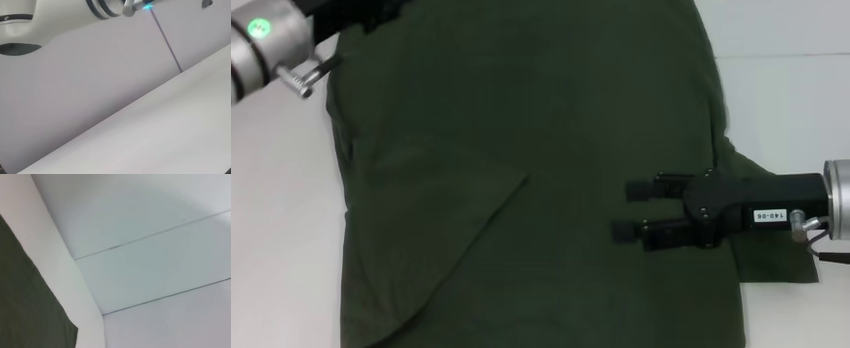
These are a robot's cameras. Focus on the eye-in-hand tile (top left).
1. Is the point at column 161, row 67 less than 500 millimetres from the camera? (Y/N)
N
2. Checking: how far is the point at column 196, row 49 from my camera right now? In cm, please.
89.2 centimetres
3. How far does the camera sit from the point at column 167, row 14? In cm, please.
85.9 centimetres
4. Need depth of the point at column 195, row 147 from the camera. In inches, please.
23.1 inches
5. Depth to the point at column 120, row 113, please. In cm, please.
84.1 centimetres
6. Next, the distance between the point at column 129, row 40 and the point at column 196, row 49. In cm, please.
14.7 centimetres
